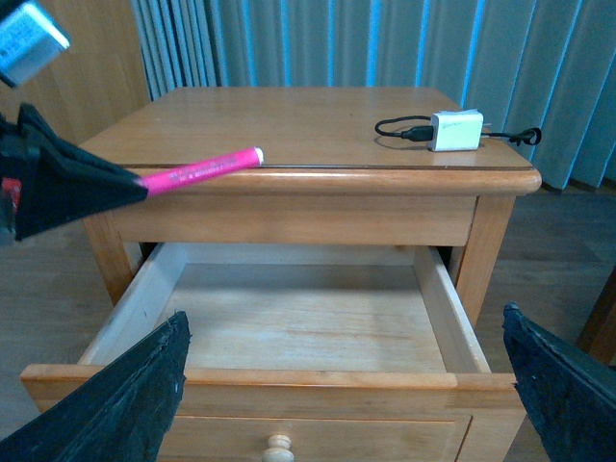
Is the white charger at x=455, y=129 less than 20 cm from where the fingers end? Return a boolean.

false

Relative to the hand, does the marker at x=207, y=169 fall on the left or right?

left

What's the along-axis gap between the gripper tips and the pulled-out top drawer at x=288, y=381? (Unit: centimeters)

10.7 cm

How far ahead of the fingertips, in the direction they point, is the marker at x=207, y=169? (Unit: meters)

0.178 m

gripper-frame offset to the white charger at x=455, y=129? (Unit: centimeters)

right 14.2 cm, down 3.2 cm and forward 31.8 cm

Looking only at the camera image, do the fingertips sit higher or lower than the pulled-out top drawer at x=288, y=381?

higher

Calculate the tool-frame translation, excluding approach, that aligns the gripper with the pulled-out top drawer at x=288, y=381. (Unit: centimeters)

left 2.3 cm and down 15.6 cm

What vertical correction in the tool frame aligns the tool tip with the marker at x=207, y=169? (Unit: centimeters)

down 2.4 cm

